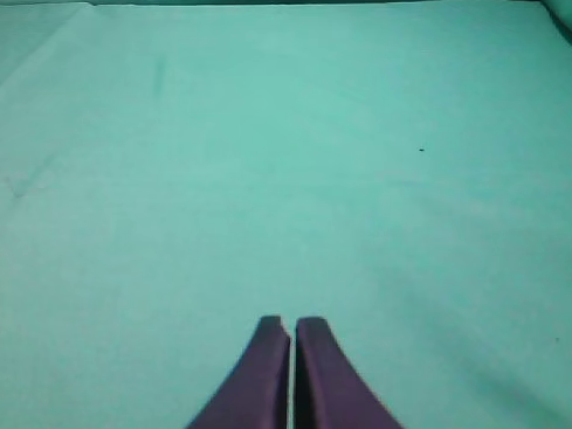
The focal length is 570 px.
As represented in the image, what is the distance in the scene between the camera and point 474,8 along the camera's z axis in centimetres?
62.9

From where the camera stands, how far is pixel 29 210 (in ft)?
1.281

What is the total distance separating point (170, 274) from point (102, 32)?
15.83 inches

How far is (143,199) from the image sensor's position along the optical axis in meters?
0.393

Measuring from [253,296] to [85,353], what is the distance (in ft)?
0.293

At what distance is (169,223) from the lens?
0.371m

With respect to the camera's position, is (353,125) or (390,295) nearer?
(390,295)

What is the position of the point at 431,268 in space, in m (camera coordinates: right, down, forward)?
(0.083, 0.031, 0.330)

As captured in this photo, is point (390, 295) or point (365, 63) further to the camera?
point (365, 63)

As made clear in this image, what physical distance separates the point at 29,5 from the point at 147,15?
164 mm

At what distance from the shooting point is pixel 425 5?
2.110ft

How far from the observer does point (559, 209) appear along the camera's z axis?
14.32 inches

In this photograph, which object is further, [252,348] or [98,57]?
[98,57]

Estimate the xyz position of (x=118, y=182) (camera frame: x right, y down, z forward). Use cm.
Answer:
(-11.9, -2.3, 41.0)

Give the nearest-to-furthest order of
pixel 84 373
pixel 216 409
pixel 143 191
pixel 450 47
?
1. pixel 216 409
2. pixel 84 373
3. pixel 143 191
4. pixel 450 47

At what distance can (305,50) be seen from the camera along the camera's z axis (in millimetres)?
569

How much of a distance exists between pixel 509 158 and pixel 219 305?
0.235 m

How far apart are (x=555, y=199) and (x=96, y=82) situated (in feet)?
1.331

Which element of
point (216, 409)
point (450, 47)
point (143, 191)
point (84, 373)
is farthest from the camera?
point (450, 47)

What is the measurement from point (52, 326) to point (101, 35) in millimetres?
413

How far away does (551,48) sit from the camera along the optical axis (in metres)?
0.542

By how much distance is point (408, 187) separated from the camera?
389mm

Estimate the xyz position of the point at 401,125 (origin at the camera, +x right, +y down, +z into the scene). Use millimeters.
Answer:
(92, -71, 451)
